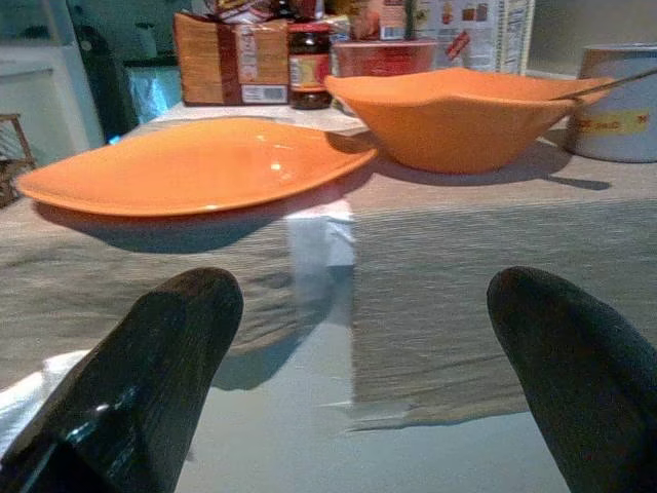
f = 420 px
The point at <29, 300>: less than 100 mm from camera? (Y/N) N.
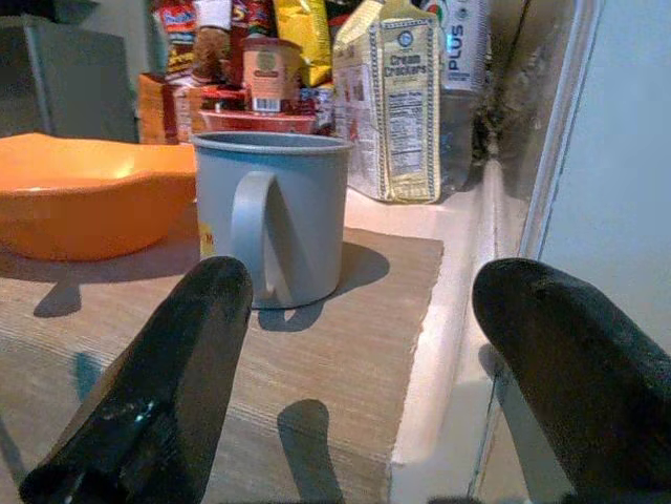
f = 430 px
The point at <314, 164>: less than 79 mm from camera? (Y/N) N.
